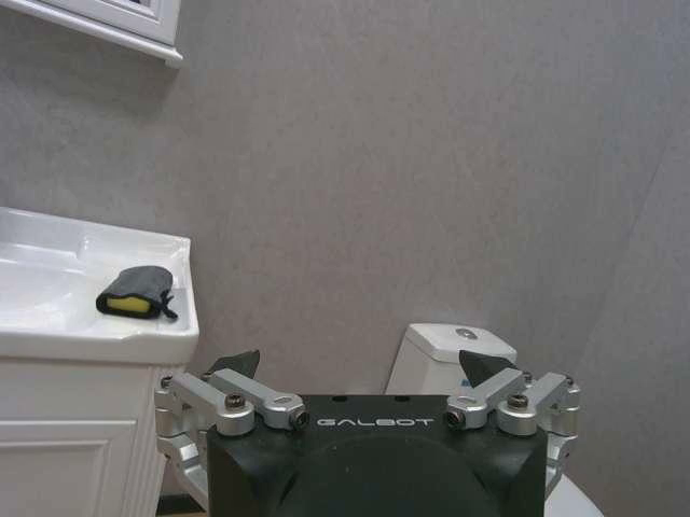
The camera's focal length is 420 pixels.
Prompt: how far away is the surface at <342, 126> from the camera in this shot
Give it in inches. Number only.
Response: 42.4

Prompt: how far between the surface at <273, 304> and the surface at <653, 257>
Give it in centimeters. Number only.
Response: 139.2

